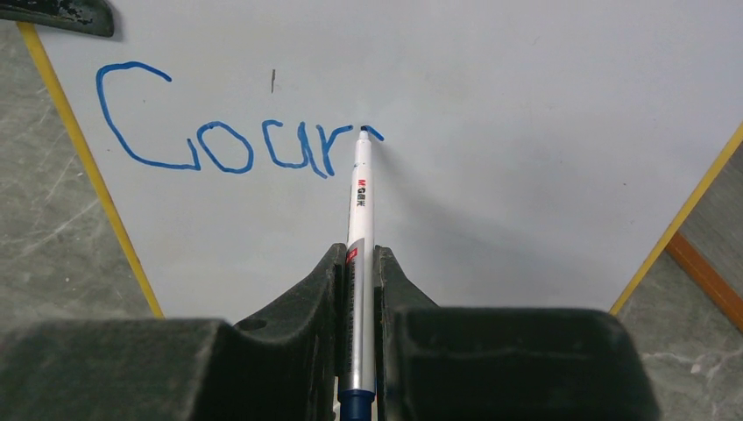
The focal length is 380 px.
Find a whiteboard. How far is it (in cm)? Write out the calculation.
Location: (553, 109)
Opposite edges: (95, 160), (712, 160)
Size in pixels = 712 - 95 = 617 px
True size ≈ 34.0 cm
Distance from the camera = focal length × true size / size in pixels = 380 × 34.0 / 617 = 20.9 cm
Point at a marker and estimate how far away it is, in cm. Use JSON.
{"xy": [357, 381], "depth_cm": 9.8}
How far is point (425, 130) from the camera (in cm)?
19.6
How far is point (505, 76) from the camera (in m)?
0.18
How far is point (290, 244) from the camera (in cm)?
24.0
